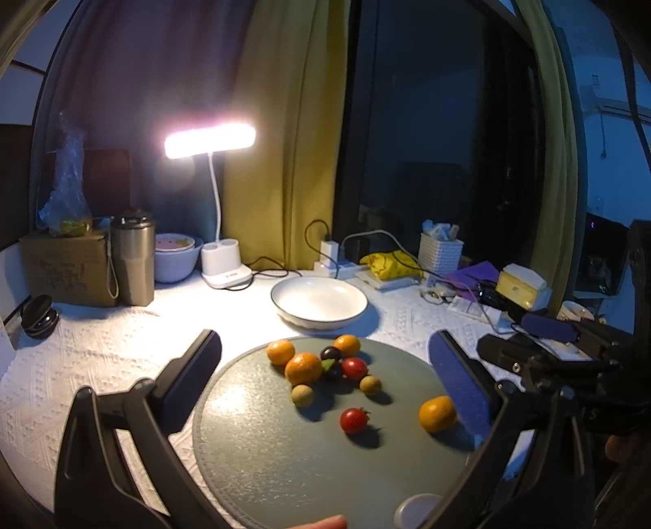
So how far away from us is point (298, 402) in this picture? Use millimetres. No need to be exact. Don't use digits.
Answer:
two hundred thirty-three millimetres
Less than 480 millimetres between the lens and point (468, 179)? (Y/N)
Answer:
N
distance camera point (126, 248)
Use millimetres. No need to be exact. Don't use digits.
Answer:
three hundred thirteen millimetres
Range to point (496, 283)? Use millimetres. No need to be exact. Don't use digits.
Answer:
five hundred thirty-four millimetres
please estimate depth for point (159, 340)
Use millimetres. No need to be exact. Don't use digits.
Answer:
two hundred ninety-eight millimetres
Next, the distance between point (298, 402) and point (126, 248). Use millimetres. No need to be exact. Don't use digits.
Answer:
three hundred fifty-two millimetres
